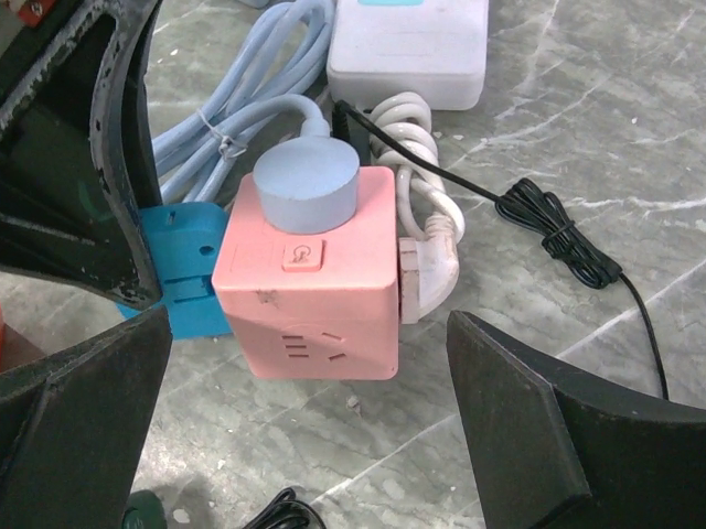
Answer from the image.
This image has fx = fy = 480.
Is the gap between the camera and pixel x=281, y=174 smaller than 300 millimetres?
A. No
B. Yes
B. Yes
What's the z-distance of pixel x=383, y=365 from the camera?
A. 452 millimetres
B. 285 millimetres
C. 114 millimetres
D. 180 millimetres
D. 180 millimetres
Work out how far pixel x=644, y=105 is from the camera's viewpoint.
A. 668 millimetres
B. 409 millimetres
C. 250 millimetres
C. 250 millimetres
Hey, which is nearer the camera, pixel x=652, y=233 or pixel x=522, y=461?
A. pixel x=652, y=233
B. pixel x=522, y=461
B. pixel x=522, y=461
